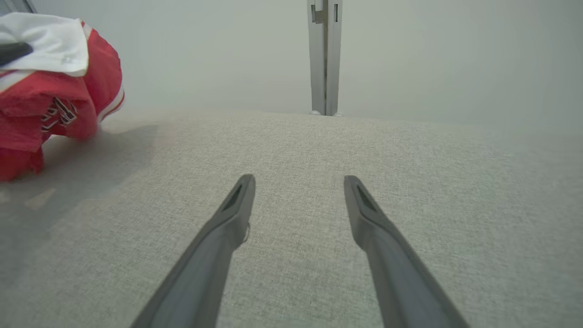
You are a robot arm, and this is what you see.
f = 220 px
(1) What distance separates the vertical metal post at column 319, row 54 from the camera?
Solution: 23 inches
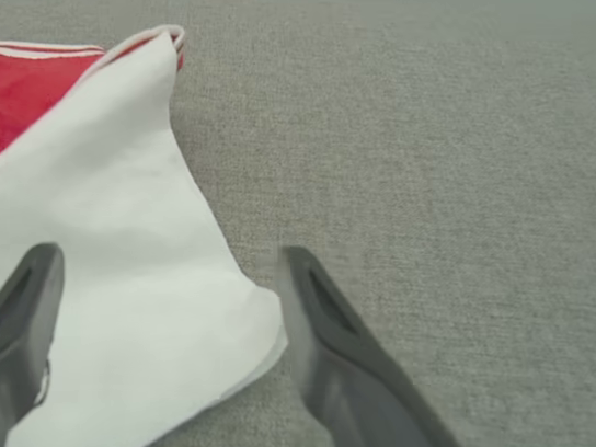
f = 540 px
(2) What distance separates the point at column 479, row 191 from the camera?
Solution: 8 inches
